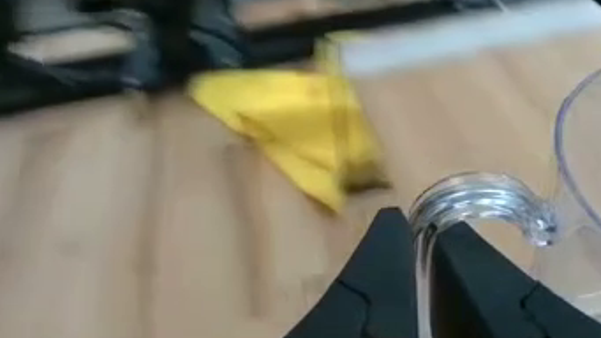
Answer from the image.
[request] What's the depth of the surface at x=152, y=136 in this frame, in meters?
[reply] Looks like 0.596 m.
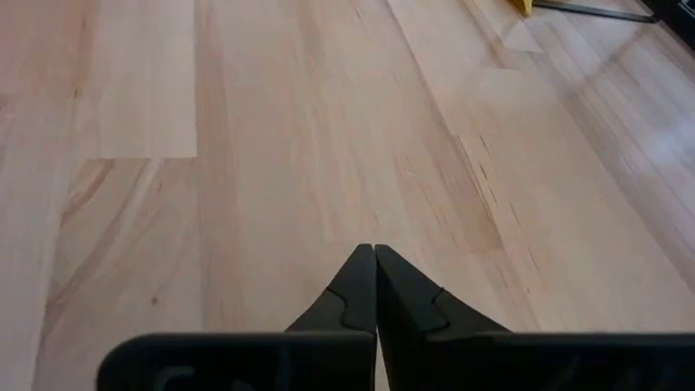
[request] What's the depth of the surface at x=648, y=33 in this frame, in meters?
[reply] Looks like 0.390 m.
